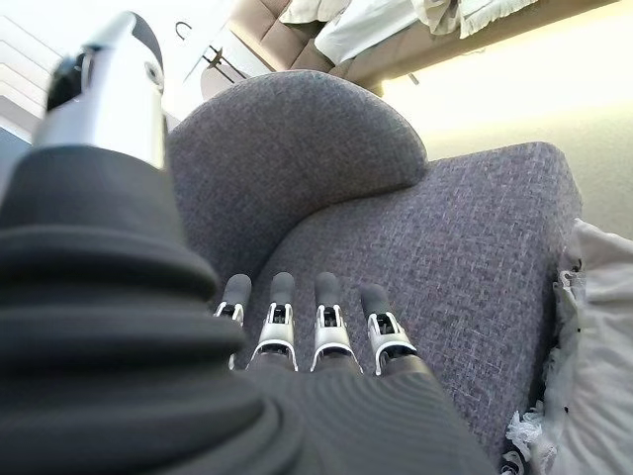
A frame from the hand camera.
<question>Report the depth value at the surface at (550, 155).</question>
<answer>1.4 feet</answer>
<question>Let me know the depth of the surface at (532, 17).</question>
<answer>2.8 feet</answer>
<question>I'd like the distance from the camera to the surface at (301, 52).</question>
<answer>6.3 feet</answer>
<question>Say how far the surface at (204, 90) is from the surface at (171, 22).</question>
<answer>1.1 feet</answer>
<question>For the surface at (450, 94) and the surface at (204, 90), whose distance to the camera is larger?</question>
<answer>The surface at (204, 90)</answer>
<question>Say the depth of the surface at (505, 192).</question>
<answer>1.4 feet</answer>
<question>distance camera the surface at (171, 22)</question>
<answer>5.0 feet</answer>
